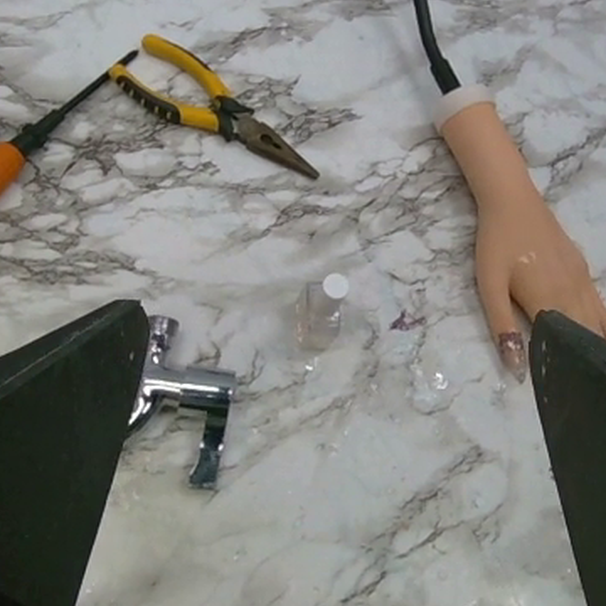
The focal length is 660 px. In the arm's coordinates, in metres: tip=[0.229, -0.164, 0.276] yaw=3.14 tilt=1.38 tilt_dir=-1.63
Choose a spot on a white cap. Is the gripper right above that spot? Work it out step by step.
White cap: pixel (334, 285)
Going straight down, the gripper lands at: (226, 491)
Error right in the image ≈ 0.045 m
Error up in the image ≈ 0.102 m
Image right, in the arm's axes = (cos(yaw), sin(yaw)) = (cos(3.14), sin(3.14)) = (-1.000, 0.002)
Image up, in the arm's axes = (-sin(yaw), cos(yaw)) = (-0.002, -1.000)
Move = error right × image right + error up × image up = 0.045 × (-1.000, 0.002) + 0.102 × (-0.002, -1.000) = (-0.045, -0.102) m
New position = tip + move = (0.229, -0.164) + (-0.045, -0.102) = (0.184, -0.266) m
Distance to move = √((-0.045)² + (-0.102)²) = 0.111 m
Lined up (within 0.02 m)? 0.111 ≥ 0.02, so no
